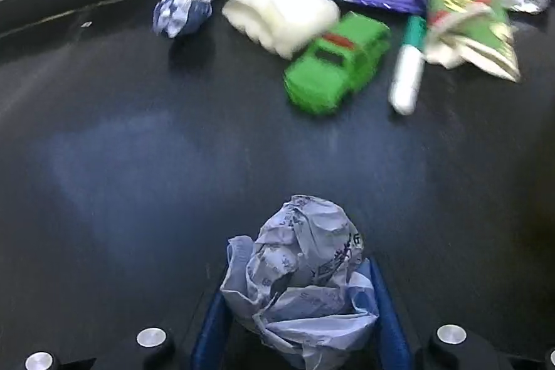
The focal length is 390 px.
<question>would the green toy car be more than 0.9 inches across</question>
<answer>Yes.</answer>
<question>Find the distance between the green toy car and the camera. A rough figure will do.</question>
<answer>8 inches.</answer>
